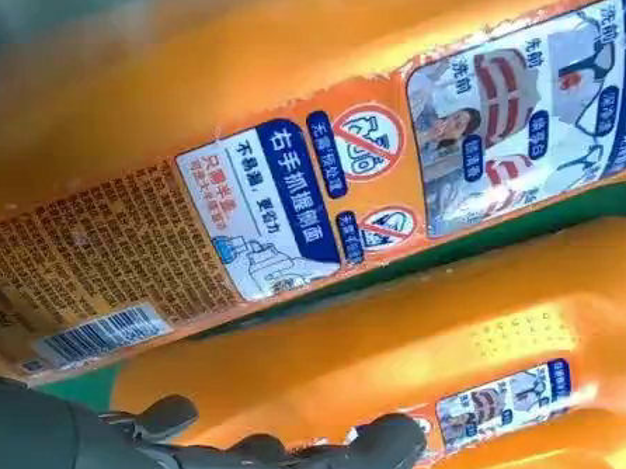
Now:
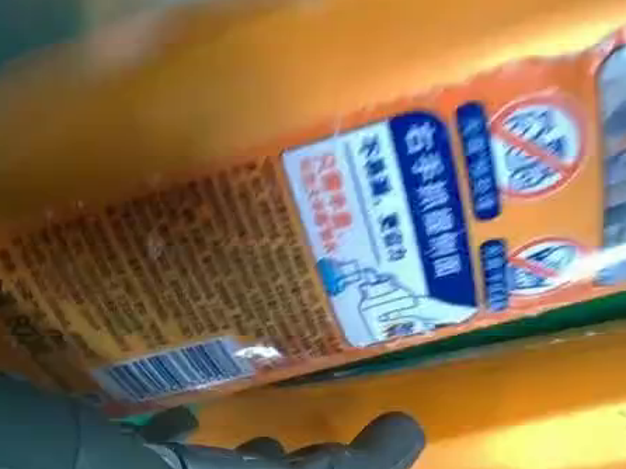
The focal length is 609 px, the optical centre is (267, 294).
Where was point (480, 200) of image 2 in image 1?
[332, 183]
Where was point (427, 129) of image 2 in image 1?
[285, 133]
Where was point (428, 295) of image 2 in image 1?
[302, 257]
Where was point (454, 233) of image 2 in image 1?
[315, 209]
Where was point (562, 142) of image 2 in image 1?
[386, 137]
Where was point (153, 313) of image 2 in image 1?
[82, 290]
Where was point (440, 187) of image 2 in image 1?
[300, 176]
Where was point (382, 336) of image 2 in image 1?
[270, 291]
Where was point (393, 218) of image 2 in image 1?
[267, 201]
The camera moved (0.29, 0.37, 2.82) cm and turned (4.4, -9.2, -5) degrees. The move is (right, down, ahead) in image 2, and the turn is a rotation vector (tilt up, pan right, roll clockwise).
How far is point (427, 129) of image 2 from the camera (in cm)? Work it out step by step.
Match in image 1: (285, 133)
Lens distortion: small
With the camera's turn undone = (285, 133) rotated by (-4.4, 9.2, 5) degrees = (395, 186)
Shift in y = 186 - 129 = 57 px
Pixels from centre = 186 - 294 = -108 px
Depth = (focal length * move down - pixels from centre * move ahead) / shift = (609 * 0.37 - (-108) * 2.82) / 57 = (225.33 - (-304.56)) / 57 = 529.89 / 57 = 9.3 cm
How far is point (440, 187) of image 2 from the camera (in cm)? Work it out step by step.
Match in image 1: (300, 176)
Lens distortion: small
With the camera's turn undone = (300, 176) rotated by (-4.4, 9.2, 5) degrees = (407, 229)
Shift in y = 229 - 187 = 42 px
Pixels from centre = 229 - 294 = -65 px
Depth = (focal length * move down - pixels from centre * move ahead) / shift = (609 * 0.37 - (-65) * 2.82) / 42 = (225.33 - (-183.3)) / 42 = 408.63 / 42 = 9.7 cm
